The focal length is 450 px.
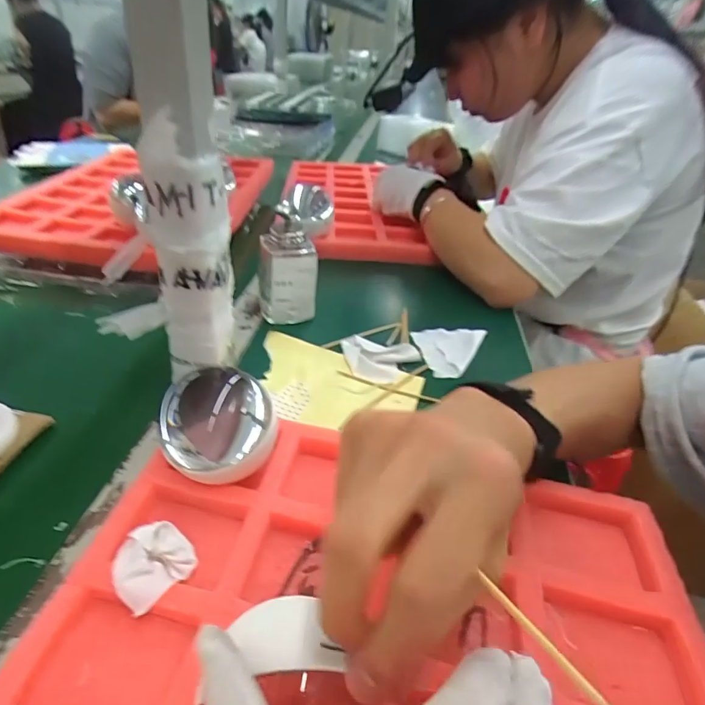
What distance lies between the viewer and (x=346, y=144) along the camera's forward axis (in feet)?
5.02

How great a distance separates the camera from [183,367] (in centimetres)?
38.6

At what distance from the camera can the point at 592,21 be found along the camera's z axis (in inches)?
25.73

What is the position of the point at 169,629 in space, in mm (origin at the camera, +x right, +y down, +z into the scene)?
(-97, 146, 215)

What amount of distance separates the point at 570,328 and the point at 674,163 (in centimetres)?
24.8

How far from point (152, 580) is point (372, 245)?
0.55 m

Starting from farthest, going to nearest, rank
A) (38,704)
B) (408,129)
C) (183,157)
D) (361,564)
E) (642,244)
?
(408,129), (642,244), (183,157), (38,704), (361,564)

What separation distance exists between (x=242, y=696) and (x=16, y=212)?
0.72 m

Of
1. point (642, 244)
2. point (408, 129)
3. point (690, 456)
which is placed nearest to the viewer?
point (690, 456)

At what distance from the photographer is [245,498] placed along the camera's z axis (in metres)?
0.27

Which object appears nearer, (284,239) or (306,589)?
(306,589)

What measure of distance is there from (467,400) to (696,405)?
189mm

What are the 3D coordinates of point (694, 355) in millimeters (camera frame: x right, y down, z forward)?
(254, 5, 368)

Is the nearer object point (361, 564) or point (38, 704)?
point (361, 564)

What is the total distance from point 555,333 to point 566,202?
0.27m

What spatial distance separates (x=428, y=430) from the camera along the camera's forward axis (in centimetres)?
16.4

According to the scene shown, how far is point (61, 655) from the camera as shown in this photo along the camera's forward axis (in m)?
0.19

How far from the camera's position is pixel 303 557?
0.26 meters

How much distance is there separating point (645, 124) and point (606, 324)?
272 millimetres

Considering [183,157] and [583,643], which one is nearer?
[583,643]

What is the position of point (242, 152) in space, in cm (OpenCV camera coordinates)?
(-32.4, -56.3, 129.0)

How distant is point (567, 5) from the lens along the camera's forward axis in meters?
0.65

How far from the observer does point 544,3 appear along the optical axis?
2.055ft
